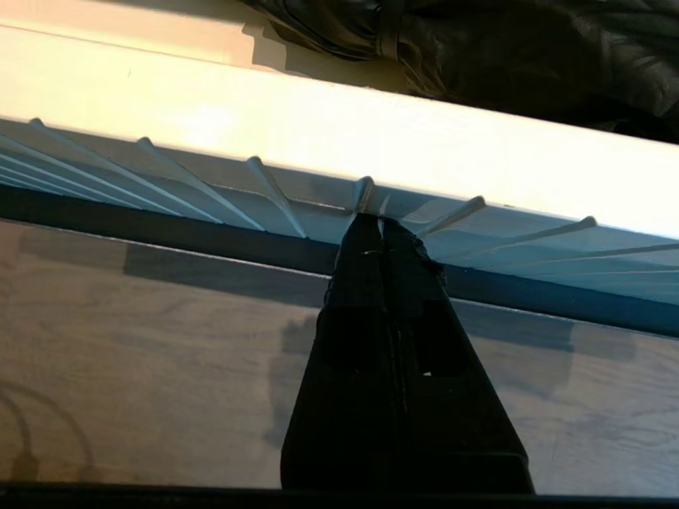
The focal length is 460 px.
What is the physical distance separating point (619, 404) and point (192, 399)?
1.542ft

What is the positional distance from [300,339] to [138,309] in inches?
7.21

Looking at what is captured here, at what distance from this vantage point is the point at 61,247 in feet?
1.67

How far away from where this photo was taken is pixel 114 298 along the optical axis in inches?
19.93

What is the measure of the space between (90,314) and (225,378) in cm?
16.7

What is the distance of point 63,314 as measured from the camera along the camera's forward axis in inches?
19.87

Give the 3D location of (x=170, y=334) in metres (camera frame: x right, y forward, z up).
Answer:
(-0.188, 0.504, -0.089)

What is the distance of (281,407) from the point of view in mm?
499

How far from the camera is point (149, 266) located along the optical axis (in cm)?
50.9

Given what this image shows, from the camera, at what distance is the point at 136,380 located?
50.1cm

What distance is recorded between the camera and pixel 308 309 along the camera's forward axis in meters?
0.51

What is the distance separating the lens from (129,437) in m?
0.50

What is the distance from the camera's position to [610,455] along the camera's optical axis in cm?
49.6

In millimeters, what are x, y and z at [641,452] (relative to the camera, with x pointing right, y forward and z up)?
(329, 497, -217)

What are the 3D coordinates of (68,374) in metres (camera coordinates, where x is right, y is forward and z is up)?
(-0.300, 0.501, -0.133)

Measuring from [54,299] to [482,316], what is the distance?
1.564 feet

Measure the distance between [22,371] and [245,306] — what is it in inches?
10.11

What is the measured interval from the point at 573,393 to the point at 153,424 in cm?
46.3
